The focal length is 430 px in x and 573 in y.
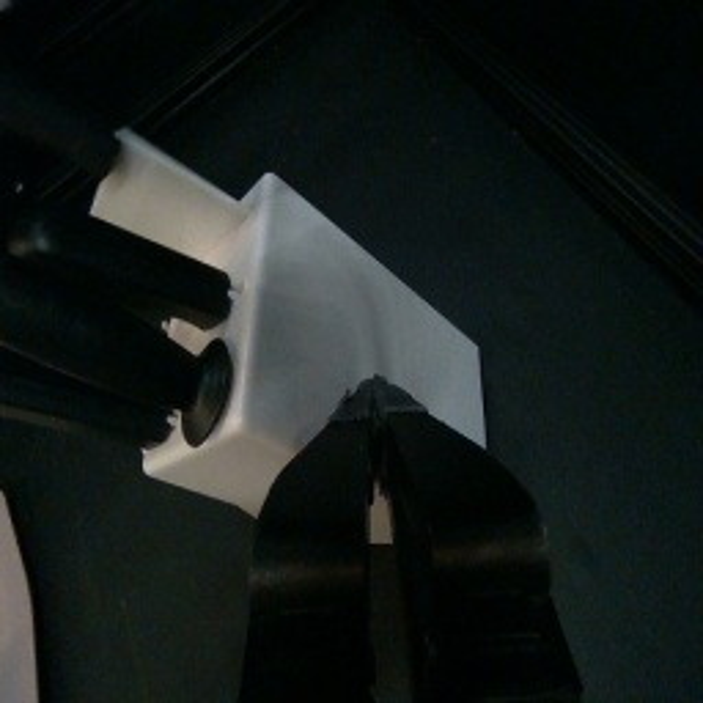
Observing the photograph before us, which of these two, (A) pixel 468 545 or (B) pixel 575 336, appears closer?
(A) pixel 468 545

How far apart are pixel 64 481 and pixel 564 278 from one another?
0.33 m

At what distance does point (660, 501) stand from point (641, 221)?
0.389ft

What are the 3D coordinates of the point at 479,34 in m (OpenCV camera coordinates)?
(0.096, -0.179, 0.321)

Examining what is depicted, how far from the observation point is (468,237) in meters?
0.26

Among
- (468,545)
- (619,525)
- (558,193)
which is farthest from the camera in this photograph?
(558,193)

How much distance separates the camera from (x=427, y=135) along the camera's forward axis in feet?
0.99

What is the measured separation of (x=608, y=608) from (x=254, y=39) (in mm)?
422

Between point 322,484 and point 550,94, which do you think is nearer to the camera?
point 322,484

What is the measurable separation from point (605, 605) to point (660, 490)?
0.150 ft

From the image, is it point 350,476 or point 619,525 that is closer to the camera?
point 350,476

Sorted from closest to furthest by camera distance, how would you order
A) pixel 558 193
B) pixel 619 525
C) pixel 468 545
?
pixel 468 545
pixel 619 525
pixel 558 193

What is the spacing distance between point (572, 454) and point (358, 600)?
16.3 cm

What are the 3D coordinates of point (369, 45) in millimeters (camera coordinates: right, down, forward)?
(16, -197, 365)

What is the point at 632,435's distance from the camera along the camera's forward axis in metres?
0.20

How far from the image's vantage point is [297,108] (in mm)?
354

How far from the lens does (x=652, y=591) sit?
0.17 metres

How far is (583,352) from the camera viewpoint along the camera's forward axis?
215 millimetres

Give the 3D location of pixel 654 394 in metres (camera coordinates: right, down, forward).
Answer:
(0.142, 0.014, 0.200)

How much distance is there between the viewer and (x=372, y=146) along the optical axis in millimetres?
313

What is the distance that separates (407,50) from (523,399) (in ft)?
0.81

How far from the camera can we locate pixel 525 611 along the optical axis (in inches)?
2.80

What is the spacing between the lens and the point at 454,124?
0.988 ft
